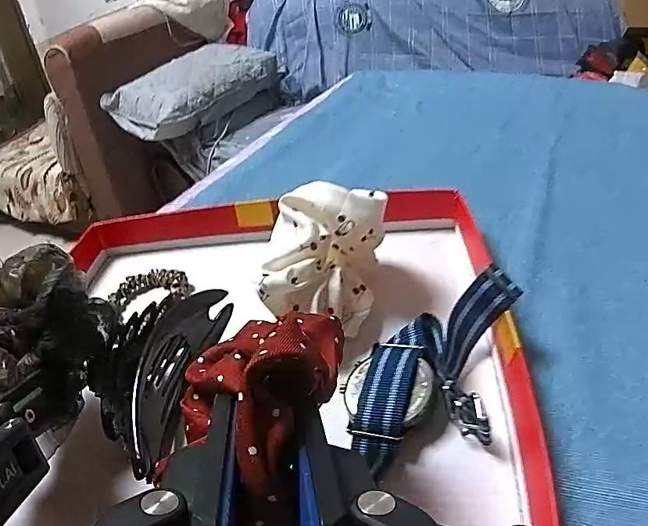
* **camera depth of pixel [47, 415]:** 0.157 meters
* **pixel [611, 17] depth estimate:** 1.167 meters
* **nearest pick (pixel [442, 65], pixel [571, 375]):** pixel [571, 375]
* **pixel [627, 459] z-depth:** 0.164 meters
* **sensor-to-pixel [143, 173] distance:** 1.762 meters
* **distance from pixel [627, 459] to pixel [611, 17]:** 1.539 meters
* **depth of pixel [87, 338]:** 0.179 meters
